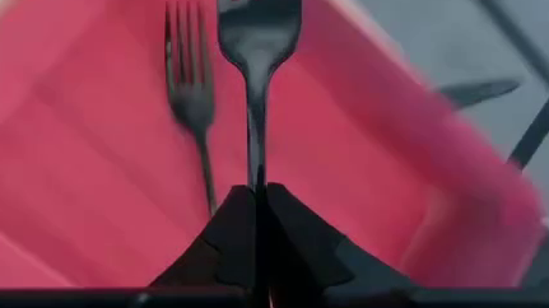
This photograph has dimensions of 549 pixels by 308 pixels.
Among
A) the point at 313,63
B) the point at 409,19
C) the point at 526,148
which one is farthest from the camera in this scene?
the point at 526,148

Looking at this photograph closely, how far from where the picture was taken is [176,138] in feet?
0.72

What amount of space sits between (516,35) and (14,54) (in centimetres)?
156.8

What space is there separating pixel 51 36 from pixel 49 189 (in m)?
0.08

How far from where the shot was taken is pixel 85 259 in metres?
0.20

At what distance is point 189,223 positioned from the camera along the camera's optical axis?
0.22 meters

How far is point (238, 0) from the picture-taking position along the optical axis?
0.11 metres

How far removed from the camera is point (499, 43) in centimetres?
139.3

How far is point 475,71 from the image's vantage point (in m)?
1.35

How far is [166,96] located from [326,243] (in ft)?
0.55

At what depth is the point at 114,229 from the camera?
0.21 metres

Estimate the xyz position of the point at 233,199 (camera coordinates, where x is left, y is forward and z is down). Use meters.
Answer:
(0.010, 0.094, 0.010)

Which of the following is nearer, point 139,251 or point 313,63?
point 139,251

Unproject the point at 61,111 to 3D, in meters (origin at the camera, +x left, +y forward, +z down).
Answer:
(0.110, 0.200, -0.022)

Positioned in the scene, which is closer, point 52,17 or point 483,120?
point 52,17

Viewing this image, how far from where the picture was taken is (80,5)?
204mm

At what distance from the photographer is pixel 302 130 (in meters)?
0.25

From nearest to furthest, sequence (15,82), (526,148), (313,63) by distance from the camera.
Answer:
(15,82) < (313,63) < (526,148)

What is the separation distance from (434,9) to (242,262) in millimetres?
1416

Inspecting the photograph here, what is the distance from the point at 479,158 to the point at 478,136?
15mm

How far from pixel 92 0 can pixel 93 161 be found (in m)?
0.09

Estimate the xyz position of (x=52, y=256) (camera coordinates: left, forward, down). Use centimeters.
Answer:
(11.1, 19.7, 5.2)

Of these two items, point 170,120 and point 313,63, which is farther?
point 313,63
